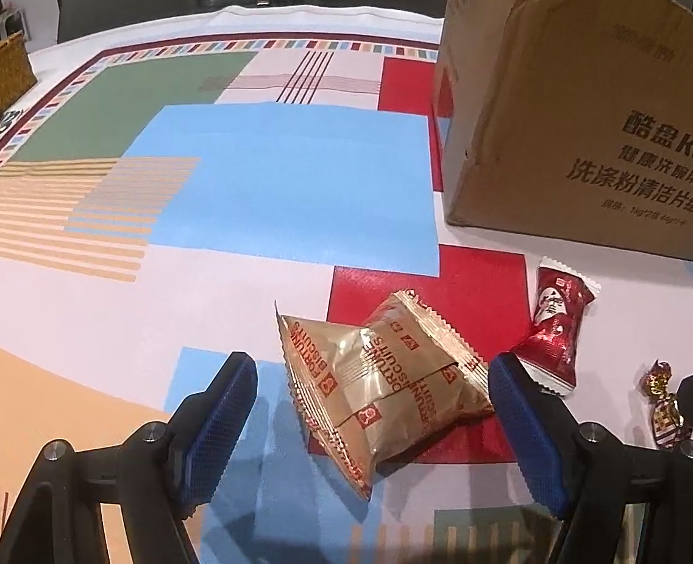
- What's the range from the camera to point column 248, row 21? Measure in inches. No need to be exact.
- Approx. 16 inches.
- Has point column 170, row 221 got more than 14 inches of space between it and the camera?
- No.
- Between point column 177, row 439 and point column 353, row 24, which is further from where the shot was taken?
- Point column 353, row 24.
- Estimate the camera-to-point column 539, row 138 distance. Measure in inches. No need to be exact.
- Approx. 5 inches.
